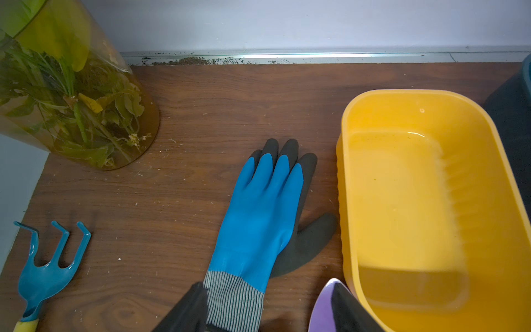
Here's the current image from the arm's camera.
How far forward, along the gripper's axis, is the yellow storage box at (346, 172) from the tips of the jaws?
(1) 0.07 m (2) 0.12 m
2
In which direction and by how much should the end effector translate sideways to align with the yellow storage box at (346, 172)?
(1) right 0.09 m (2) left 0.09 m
1
